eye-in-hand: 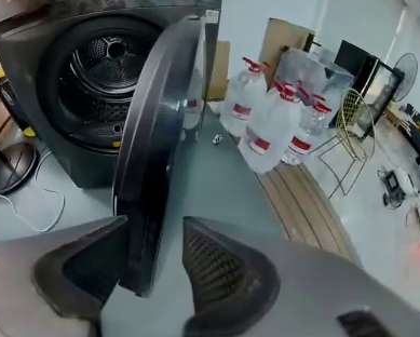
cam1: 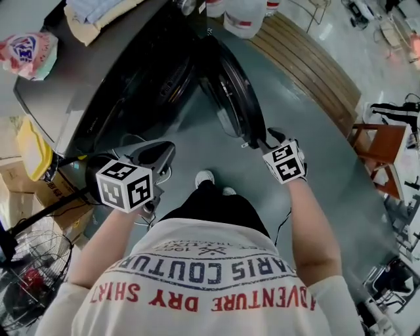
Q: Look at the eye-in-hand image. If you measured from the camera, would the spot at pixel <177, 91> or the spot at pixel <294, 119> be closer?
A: the spot at pixel <177, 91>
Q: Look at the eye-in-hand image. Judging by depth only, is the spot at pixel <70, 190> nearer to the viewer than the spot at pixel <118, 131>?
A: no
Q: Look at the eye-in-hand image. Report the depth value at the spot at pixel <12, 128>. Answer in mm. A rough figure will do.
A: 642mm
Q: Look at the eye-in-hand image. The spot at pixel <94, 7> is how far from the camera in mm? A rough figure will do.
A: 166mm
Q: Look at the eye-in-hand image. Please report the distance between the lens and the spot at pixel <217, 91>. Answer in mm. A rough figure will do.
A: 1354mm
